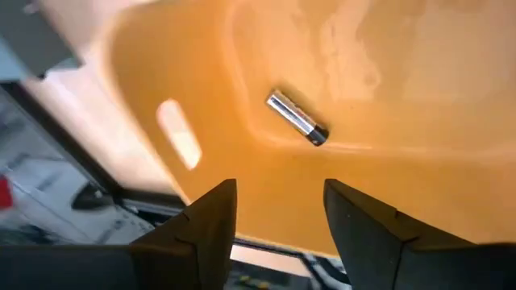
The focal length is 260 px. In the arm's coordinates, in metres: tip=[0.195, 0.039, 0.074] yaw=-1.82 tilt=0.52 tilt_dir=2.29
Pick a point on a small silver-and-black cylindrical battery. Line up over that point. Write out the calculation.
Small silver-and-black cylindrical battery: at (280, 103)
Going straight down, the gripper lands at: (316, 89)
Gap right in the picture: about -0.022 m
Gap up in the picture: about -0.009 m
Picture right, in the arm's axes = (cos(yaw), sin(yaw)) = (cos(-1.82), sin(-1.82)) = (-0.247, -0.969)
Picture up, in the arm's axes = (-sin(yaw), cos(yaw)) = (0.969, -0.247)
Move = gap right * picture right + gap up * picture up = -0.022 * (-0.247, -0.969) + (-0.009) * (0.969, -0.247) = (-0.003, 0.024) m
New position = tip + move = (0.195, 0.039) + (-0.003, 0.024) = (0.192, 0.063) m
Distance to move = sqrt((-0.003)^2 + 0.024^2) = 0.024 m
Lined up before the move (within 0.02 m)? 0.024 >= 0.02, so no
